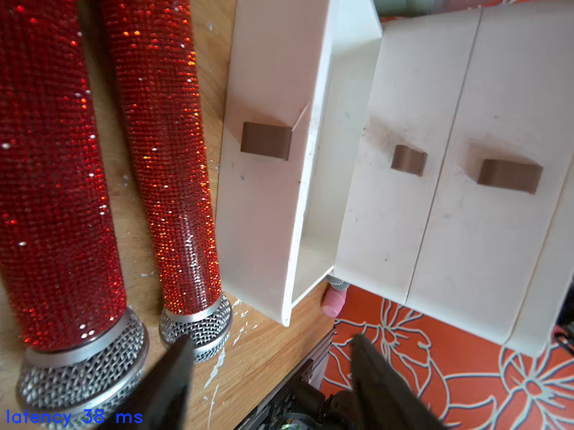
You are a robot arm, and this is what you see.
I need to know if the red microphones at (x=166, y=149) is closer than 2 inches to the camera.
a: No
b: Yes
a: No
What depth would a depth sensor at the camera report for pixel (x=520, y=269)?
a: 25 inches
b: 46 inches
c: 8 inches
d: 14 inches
c: 8 inches
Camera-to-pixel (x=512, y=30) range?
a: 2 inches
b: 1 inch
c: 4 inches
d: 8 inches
d: 8 inches
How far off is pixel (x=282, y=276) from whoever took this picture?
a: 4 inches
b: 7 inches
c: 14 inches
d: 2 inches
b: 7 inches
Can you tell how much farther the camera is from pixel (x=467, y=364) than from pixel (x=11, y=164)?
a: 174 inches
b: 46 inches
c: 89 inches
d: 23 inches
d: 23 inches
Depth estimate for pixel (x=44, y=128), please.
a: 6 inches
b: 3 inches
b: 3 inches
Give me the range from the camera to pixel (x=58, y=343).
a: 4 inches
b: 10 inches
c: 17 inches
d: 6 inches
a: 4 inches
